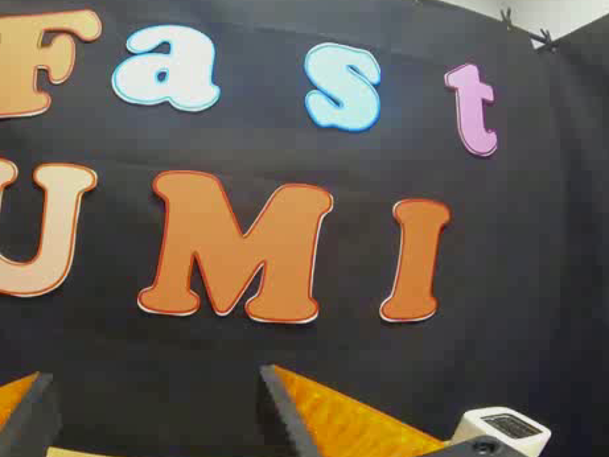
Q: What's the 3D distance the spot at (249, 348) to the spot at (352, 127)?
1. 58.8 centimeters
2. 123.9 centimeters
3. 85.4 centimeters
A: 1. 58.8 centimeters
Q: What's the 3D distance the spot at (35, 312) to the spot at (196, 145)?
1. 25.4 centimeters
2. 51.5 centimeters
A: 2. 51.5 centimeters
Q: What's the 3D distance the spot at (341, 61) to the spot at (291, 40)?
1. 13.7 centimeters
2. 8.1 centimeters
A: 1. 13.7 centimeters
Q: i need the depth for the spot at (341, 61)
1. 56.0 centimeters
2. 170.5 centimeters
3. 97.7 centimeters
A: 3. 97.7 centimeters
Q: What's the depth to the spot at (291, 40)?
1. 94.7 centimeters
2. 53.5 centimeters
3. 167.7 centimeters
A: 1. 94.7 centimeters
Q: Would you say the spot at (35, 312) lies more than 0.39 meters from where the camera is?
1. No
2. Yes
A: 2. Yes
